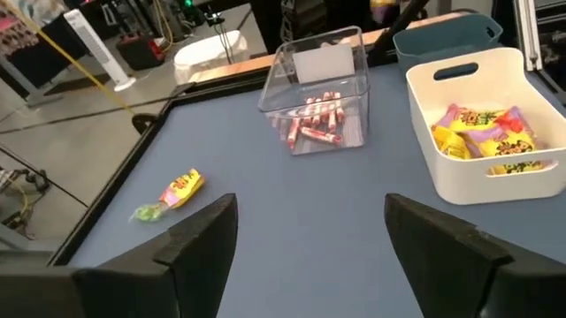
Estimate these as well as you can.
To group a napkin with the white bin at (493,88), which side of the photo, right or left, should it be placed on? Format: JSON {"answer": "right"}
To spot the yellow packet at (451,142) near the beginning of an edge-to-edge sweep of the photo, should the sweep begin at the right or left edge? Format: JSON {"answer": "right"}
